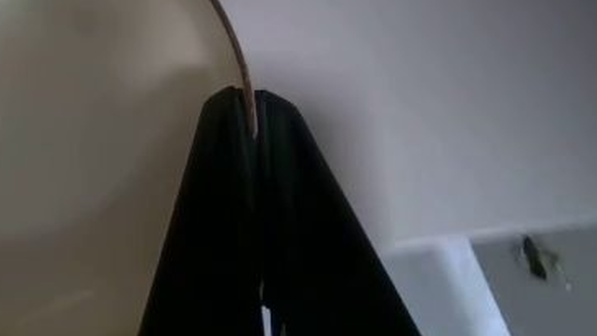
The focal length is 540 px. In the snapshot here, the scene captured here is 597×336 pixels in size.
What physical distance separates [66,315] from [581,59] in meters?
0.162

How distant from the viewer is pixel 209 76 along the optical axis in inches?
5.69

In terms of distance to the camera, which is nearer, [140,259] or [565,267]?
[140,259]

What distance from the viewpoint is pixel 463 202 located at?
156 millimetres

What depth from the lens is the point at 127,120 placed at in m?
0.154

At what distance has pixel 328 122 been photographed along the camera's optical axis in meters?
0.159

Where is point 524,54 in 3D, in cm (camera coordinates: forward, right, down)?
(16.0, 6.2, -3.2)

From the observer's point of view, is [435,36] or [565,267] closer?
[435,36]

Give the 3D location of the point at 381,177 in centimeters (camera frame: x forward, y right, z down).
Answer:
(15.7, 2.2, 0.2)

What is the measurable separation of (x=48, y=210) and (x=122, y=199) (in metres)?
0.024

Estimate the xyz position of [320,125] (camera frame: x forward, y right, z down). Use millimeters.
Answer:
(159, 6, -13)

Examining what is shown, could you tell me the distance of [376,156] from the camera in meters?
0.158

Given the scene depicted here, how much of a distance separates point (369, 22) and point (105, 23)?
78mm

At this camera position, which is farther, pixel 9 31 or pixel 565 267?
pixel 565 267

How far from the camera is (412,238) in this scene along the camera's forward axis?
155 mm

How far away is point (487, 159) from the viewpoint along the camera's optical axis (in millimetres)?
157

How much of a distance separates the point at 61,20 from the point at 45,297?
0.274 feet

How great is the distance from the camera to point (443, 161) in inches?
6.19

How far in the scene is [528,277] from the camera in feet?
1.022

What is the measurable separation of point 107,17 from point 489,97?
0.365 feet

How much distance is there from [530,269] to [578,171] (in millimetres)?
165
